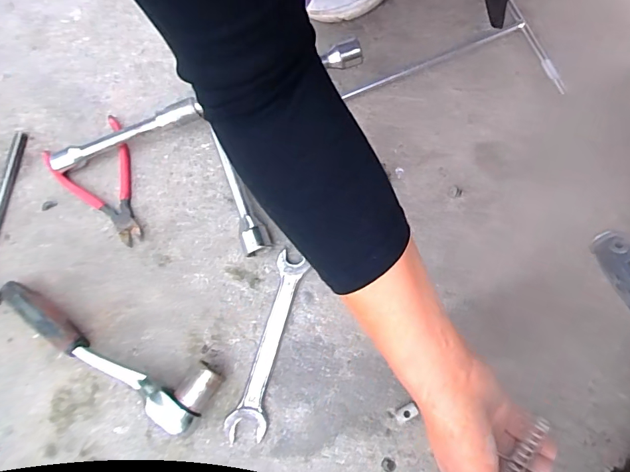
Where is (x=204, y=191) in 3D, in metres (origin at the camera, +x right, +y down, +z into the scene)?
(-0.119, -0.049, 0.475)

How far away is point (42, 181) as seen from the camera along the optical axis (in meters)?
0.491

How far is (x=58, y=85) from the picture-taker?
51.6cm

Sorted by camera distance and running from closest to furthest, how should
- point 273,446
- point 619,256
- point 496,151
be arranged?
point 619,256, point 273,446, point 496,151

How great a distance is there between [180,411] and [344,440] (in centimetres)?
15.4

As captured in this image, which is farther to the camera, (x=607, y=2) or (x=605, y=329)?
(x=607, y=2)

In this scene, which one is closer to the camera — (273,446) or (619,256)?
(619,256)

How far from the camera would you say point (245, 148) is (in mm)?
258

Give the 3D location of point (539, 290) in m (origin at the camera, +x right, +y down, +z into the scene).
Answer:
(0.227, 0.055, 0.426)

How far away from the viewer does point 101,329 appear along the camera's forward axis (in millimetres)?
451

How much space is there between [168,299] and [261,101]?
28.2cm

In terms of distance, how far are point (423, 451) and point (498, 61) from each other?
418 mm

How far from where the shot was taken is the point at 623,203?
43.7 centimetres

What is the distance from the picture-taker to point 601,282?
0.423 metres

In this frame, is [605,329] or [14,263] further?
[14,263]

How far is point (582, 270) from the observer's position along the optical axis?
428 mm

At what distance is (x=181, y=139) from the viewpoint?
49.1cm

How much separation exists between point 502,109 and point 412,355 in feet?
1.039

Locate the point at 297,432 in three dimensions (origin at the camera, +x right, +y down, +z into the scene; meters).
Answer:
(-0.016, 0.188, 0.413)

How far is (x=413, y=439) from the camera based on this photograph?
0.406 m

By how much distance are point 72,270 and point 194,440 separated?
21.8 centimetres

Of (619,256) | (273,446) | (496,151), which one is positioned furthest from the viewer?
(496,151)

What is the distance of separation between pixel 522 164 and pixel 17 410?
57.2cm
